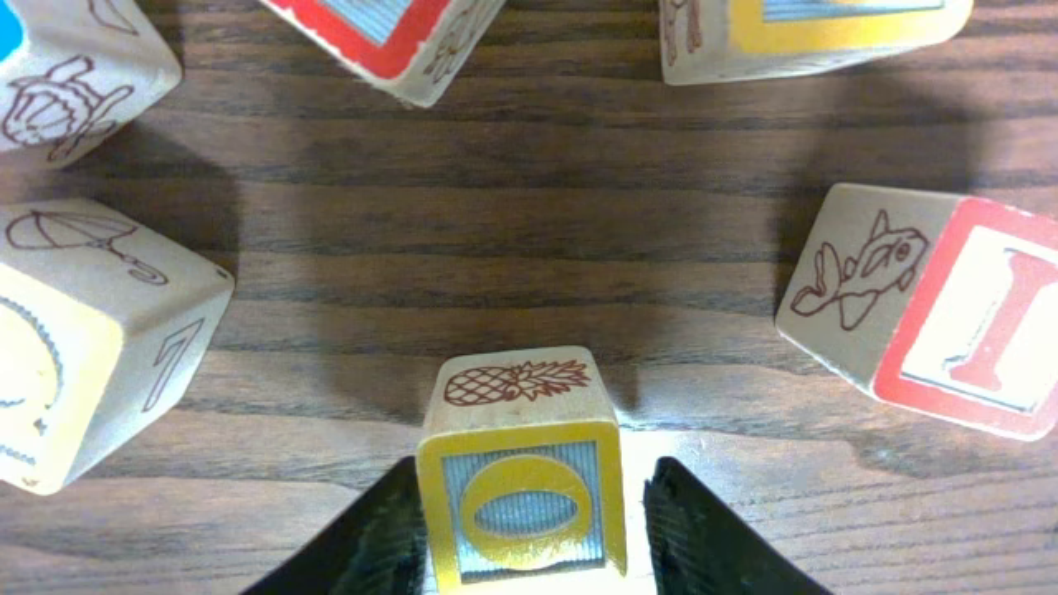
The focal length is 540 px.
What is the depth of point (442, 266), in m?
0.100
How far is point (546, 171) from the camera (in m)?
0.096
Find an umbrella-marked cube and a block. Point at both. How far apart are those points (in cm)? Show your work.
Umbrella-marked cube: at (402, 42), depth ≈ 6.2 cm
Block: at (116, 298), depth ≈ 7.3 cm
Gap across the image ≈ 5.2 cm
Depth gap = 7.3 − 6.2 = 1.1 cm
Total distance = √(gap across the image² + depth gap²) = √(5.2² + 1.1²) = 5.3 cm
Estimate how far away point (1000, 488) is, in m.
0.117
